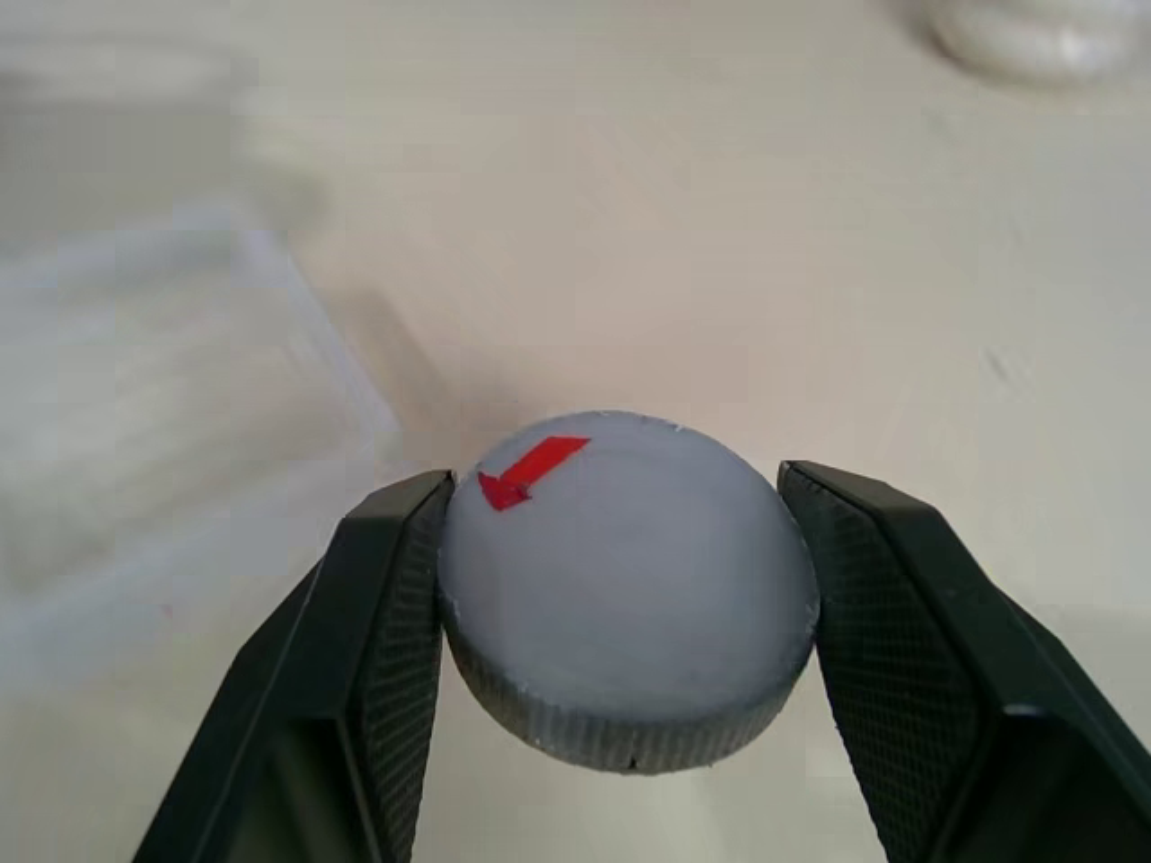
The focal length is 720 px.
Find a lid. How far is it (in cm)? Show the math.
Location: (626, 579)
Edges: (439, 593), (819, 593)
Span in pixels = 819 − 439 = 380 px
Physical span ≈ 4.6 cm
Depth = focal length × physical span / span in pixels = 720 × 4.6 / 380 = 8.7 cm
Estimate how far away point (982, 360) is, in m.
0.28
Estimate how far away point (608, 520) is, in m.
0.09
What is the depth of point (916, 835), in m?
0.07
